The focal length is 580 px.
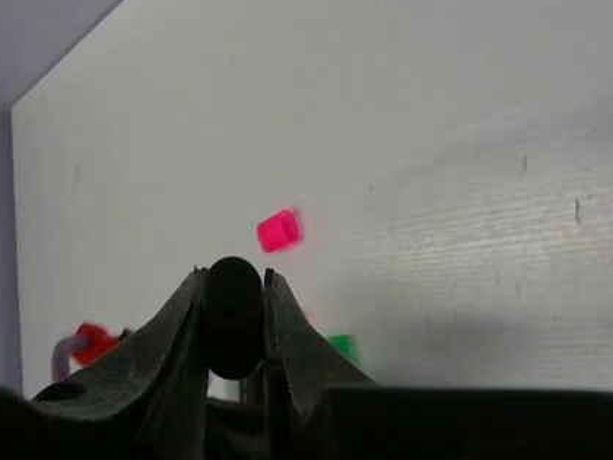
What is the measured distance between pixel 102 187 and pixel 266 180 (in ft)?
0.960

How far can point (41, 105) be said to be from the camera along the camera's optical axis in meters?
0.809

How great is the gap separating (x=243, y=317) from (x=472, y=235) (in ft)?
0.830

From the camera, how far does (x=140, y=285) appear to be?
1.976ft

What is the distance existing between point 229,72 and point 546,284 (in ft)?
1.033

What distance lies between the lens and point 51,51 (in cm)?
74.0

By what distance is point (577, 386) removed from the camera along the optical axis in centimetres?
30.0

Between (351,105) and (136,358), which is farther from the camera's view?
(351,105)

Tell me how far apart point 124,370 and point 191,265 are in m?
0.462

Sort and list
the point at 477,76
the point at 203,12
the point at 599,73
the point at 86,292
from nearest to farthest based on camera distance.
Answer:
the point at 599,73, the point at 477,76, the point at 203,12, the point at 86,292

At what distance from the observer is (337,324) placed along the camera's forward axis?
0.409 m

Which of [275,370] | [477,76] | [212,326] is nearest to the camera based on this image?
[275,370]

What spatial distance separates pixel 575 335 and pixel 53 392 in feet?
0.935

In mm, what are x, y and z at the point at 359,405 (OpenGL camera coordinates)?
(3, -10, -34)

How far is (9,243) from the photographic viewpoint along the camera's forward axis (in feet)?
3.004

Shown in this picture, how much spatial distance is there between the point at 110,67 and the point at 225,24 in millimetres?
224

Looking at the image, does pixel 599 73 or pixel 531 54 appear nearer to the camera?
pixel 599 73

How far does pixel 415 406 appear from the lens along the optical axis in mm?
34

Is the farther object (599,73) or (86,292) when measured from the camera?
(86,292)

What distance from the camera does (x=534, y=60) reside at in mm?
312

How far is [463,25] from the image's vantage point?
341 mm

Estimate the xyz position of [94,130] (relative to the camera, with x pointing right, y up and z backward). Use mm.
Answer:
(-263, 123, -687)

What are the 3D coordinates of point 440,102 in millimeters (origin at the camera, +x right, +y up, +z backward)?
(80, 77, -352)
